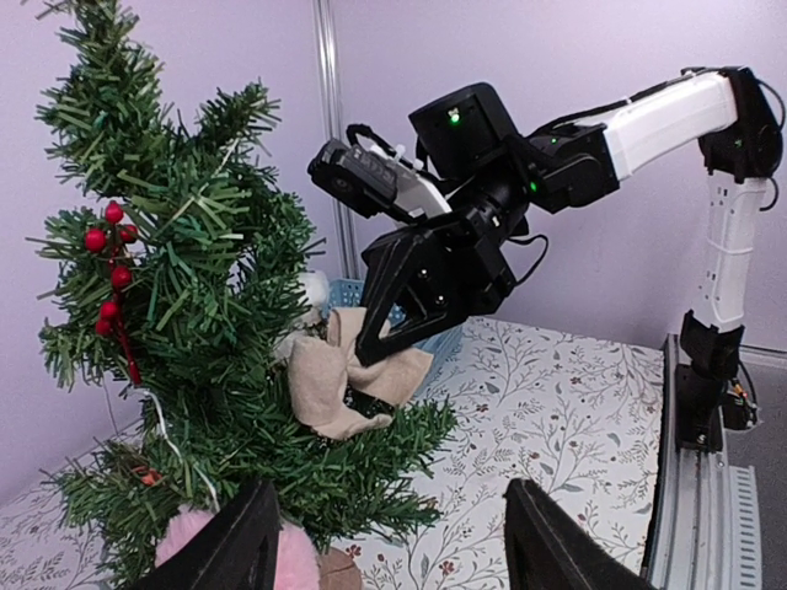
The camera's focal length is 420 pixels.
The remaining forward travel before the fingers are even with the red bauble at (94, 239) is 0.062 m.
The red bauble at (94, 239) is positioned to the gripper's left.
